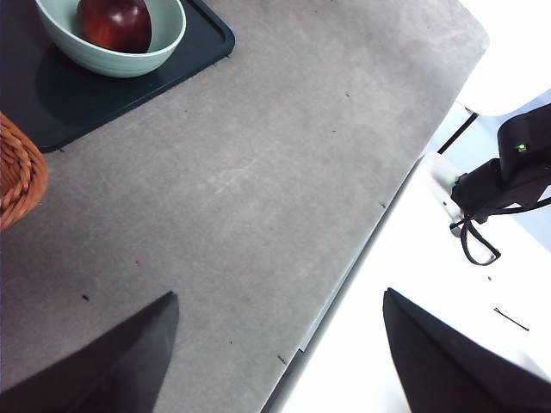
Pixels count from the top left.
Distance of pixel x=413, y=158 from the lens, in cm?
approx. 52.4cm
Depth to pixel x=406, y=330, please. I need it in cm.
approx. 10.1cm
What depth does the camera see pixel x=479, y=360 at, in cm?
approx. 8.0cm
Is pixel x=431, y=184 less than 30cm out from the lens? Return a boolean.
false
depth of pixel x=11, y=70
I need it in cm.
approx. 32.5cm
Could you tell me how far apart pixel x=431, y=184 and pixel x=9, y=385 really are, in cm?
approx. 48.0cm
